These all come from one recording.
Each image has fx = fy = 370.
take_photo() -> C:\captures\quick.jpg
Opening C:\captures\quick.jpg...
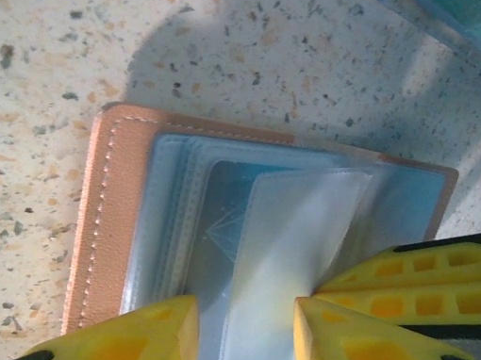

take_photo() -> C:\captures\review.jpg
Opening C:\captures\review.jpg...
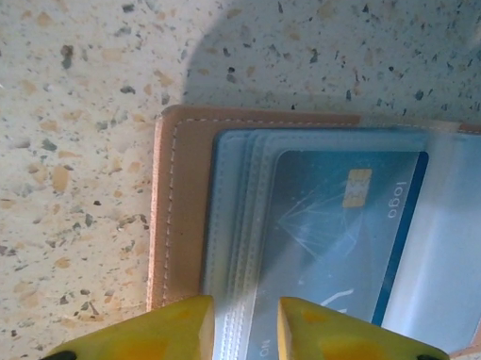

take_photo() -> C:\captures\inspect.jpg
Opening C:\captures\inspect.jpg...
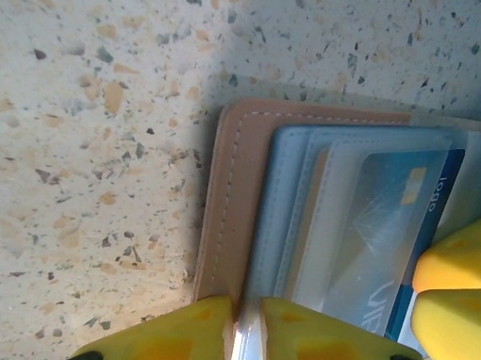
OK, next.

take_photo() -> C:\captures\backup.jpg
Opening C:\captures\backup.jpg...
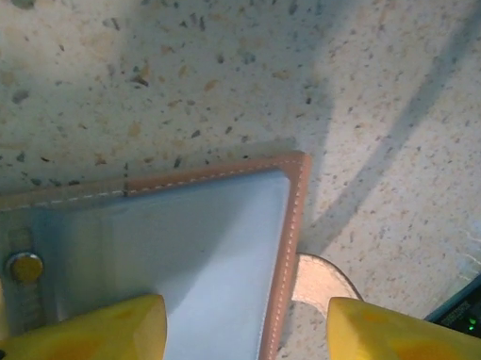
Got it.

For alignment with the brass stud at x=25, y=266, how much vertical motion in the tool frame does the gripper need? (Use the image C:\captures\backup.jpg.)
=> up: 0.025 meters
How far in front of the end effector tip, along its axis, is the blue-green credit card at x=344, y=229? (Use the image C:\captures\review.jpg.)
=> about 0.017 meters
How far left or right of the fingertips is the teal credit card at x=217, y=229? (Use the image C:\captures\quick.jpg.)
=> left: 0.008 meters
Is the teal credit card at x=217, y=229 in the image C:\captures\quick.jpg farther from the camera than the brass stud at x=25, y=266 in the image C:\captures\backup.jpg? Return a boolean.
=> true
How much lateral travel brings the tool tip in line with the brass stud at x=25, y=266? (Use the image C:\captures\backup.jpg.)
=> left: 0.044 meters
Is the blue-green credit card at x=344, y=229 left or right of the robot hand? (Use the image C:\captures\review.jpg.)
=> right
